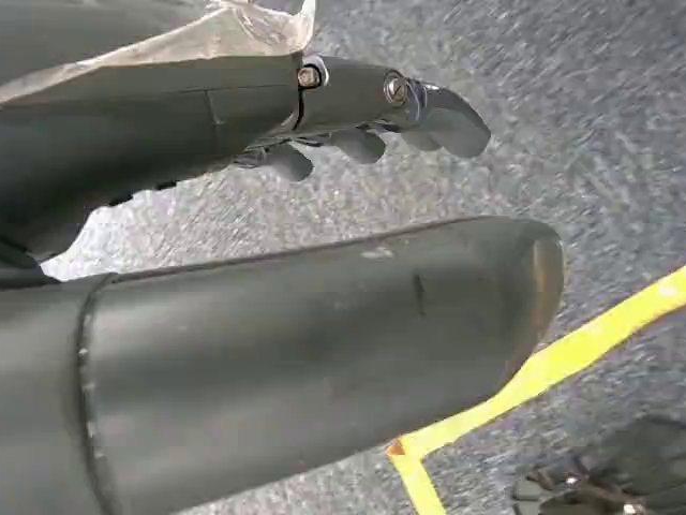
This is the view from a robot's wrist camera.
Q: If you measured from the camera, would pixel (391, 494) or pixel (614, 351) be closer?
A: Looks like pixel (614, 351).
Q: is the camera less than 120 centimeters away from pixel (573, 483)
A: yes
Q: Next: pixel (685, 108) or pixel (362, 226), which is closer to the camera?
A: Pixel (685, 108).
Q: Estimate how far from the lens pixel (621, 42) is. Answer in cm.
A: The depth is 50.9 centimeters.
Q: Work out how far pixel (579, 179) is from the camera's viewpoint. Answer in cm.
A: Looks like 52.5 centimeters.
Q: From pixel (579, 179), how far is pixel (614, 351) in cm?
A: Around 19.9 centimeters.
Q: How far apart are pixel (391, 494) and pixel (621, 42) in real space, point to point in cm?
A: Around 64.3 centimeters.
